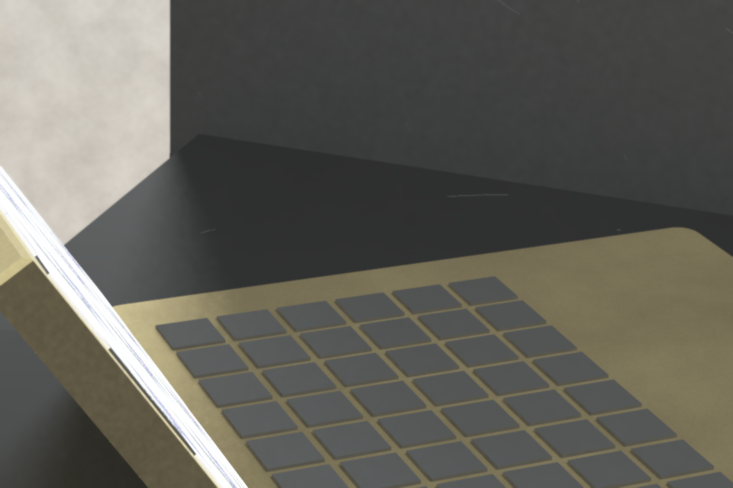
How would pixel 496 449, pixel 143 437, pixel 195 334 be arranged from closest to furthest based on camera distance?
1. pixel 143 437
2. pixel 496 449
3. pixel 195 334

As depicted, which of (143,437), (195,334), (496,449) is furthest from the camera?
(195,334)

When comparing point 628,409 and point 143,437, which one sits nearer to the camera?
point 143,437

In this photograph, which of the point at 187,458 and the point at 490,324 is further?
the point at 490,324

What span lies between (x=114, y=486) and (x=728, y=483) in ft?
0.53

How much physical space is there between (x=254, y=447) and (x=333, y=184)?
0.736 feet

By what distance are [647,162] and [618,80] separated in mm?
32

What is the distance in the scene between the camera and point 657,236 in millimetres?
728

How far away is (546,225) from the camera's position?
0.77 metres

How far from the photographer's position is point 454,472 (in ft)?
1.88

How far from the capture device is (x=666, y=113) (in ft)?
2.54

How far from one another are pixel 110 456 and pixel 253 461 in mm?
47

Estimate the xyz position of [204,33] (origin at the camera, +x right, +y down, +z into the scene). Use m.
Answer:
(-0.060, -0.078, 0.821)

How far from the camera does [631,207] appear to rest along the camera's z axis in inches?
30.84

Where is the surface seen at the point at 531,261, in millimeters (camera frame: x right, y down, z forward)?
(53, 5, 706)

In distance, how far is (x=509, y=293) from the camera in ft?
2.23

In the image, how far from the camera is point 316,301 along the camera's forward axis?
672 mm

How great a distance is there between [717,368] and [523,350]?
0.184 feet

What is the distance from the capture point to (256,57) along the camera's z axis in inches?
32.18

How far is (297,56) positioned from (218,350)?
0.20 m

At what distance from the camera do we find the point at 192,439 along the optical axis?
38.1 cm

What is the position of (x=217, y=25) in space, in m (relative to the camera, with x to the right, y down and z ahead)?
(-0.055, -0.081, 0.818)
